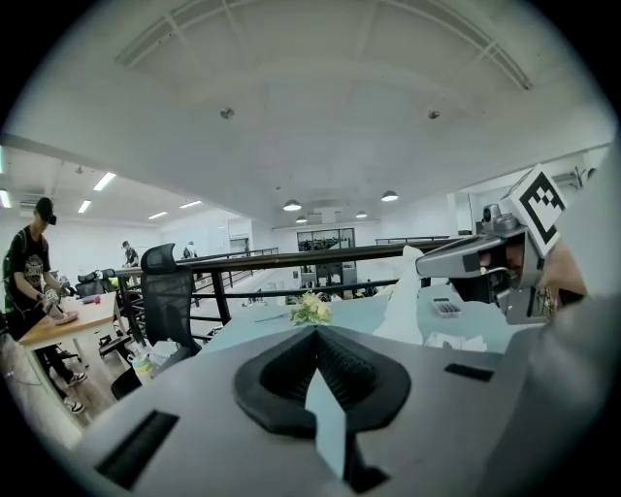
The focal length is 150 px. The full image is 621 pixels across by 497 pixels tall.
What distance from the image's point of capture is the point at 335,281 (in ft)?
24.317

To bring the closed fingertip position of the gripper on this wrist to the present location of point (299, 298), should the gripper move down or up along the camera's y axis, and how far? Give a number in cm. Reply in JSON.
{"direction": "down", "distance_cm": 14.4}

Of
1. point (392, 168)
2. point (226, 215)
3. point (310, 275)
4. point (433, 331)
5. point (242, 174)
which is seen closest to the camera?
point (433, 331)

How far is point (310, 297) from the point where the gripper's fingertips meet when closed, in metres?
0.493

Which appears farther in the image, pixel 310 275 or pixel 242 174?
pixel 310 275

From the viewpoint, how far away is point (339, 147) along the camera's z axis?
10.153 ft

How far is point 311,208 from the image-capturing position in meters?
5.986

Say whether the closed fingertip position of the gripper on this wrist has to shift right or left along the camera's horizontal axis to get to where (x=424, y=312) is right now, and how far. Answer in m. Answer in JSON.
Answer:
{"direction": "right", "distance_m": 0.431}

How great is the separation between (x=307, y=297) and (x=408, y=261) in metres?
0.476

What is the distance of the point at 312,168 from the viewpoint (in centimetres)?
381.8

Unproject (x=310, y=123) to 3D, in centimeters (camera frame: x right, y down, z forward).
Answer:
(-5.5, -251.8, 233.5)

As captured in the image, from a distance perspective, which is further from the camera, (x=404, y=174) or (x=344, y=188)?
(x=344, y=188)

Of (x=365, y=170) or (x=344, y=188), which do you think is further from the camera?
(x=344, y=188)

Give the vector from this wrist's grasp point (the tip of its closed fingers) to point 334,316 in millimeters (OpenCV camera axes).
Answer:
(75, 211, 451)

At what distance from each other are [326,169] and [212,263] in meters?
4.118

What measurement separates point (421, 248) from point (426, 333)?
61.3 centimetres

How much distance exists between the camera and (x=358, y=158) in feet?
11.554

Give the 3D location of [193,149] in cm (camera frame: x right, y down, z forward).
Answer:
(-206.9, -175.9, 179.3)

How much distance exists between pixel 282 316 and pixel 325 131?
3.487 metres

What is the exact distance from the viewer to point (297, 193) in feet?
16.515

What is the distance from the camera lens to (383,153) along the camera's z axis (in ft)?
10.777

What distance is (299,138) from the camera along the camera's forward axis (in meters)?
2.677

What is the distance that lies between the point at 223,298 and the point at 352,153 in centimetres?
411.9

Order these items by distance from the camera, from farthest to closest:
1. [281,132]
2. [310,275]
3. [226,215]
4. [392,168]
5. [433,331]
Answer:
[310,275] > [226,215] > [392,168] > [281,132] > [433,331]

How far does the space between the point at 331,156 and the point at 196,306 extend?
4525 millimetres

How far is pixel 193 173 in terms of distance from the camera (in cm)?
204.2

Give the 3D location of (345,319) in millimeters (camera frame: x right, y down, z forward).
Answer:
(124, 263, 529)
